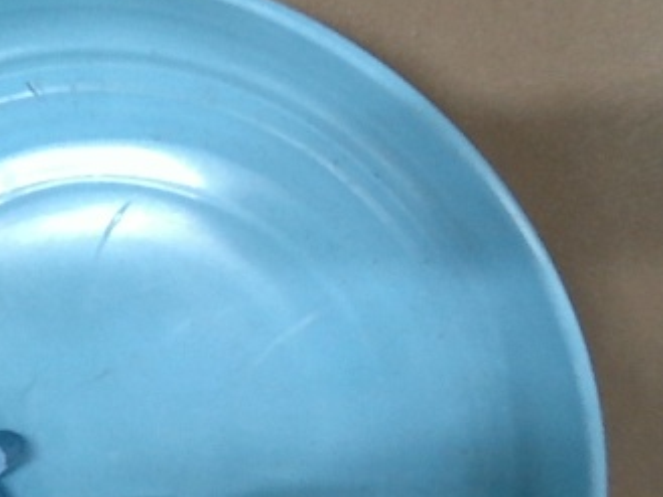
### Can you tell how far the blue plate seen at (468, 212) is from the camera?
That's 0.140 m.

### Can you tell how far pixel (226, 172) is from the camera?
That's 0.158 m.

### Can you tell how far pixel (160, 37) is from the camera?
That's 0.146 m.

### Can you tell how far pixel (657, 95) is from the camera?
That's 0.155 m.

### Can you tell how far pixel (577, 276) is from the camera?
That's 0.161 m.

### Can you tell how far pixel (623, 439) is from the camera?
That's 0.165 m.

